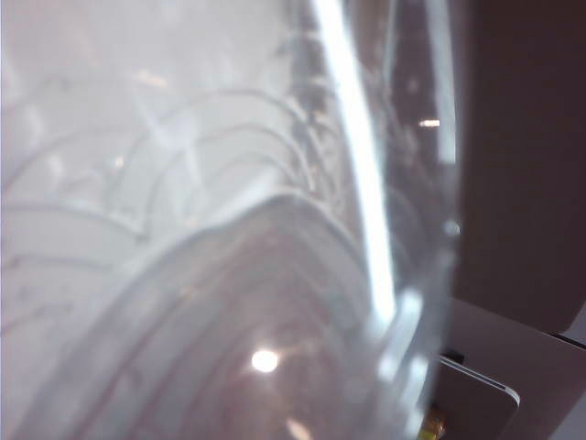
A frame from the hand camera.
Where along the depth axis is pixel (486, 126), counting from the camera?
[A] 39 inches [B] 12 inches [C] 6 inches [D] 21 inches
D
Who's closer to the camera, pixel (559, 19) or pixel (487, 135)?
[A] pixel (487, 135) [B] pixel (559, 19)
B
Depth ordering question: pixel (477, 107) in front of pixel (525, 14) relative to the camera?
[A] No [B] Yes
A
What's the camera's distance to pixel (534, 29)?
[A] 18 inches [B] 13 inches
A
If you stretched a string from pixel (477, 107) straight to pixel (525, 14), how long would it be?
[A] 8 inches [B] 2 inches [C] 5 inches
C
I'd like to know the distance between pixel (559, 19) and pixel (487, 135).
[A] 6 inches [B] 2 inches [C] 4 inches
A
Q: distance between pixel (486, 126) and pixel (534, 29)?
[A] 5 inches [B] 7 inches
A
